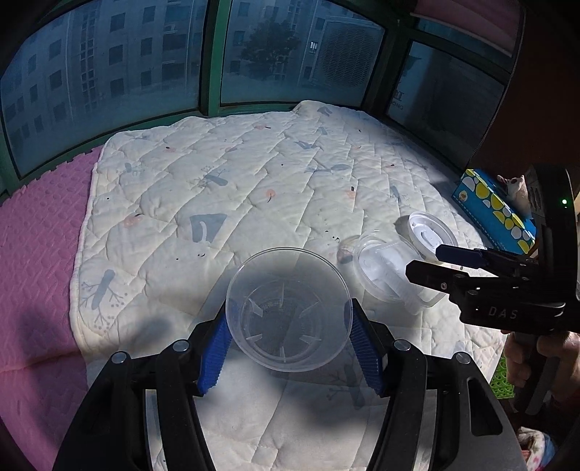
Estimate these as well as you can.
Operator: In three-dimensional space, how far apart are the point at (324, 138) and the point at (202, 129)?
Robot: 27 centimetres
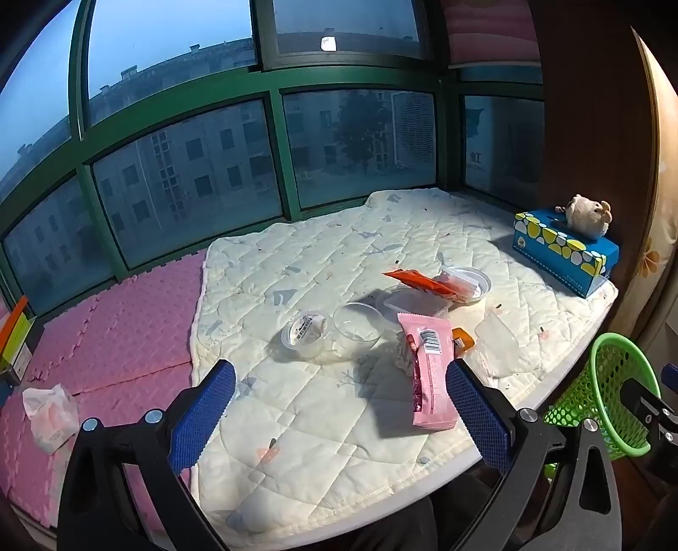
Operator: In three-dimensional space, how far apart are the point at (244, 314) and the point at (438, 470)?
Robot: 37 centimetres
